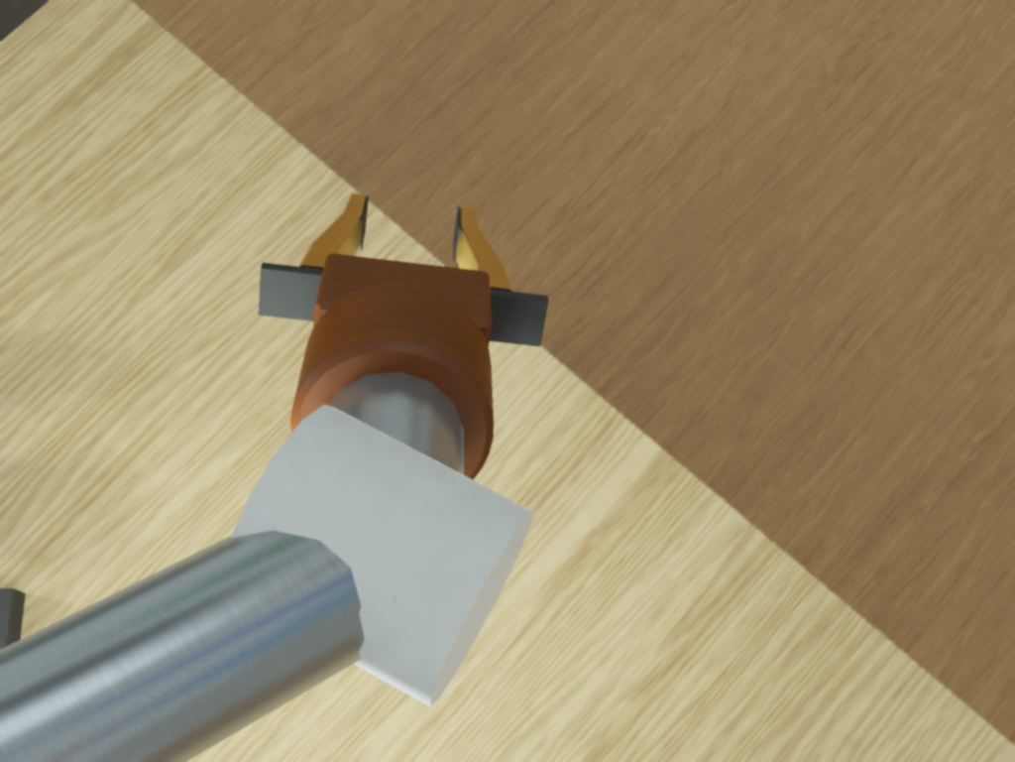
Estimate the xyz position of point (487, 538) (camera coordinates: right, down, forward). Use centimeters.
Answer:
(-0.6, 4.6, 36.4)

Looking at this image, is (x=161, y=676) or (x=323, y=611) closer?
(x=161, y=676)

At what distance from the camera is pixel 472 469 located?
0.462 m

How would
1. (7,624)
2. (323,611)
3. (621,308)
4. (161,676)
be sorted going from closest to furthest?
(161,676), (323,611), (7,624), (621,308)

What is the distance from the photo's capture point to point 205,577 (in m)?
0.349

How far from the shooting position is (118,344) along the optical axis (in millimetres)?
906

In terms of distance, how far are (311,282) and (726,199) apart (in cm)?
128.0

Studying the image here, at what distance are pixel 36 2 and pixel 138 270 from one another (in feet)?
1.487

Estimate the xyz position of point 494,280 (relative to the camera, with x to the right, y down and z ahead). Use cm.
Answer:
(-0.6, -4.5, 55.2)

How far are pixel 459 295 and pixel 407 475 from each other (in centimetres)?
15.0

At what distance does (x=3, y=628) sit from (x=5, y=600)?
0.060 ft

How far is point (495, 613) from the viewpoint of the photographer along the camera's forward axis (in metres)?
0.843

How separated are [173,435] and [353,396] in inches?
19.25

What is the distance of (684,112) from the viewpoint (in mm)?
1778

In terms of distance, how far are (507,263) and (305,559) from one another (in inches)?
53.85

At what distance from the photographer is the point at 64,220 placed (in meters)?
0.937

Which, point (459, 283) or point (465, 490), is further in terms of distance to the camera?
point (459, 283)

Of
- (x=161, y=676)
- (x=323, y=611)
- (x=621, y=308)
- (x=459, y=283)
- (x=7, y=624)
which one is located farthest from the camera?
(x=621, y=308)

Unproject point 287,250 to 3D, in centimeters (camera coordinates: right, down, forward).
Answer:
(-16.5, -9.8, 92.8)

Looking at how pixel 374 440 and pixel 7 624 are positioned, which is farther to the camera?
pixel 7 624

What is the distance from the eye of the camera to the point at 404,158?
175.9cm

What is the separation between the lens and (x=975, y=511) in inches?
62.75

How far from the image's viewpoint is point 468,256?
0.589m
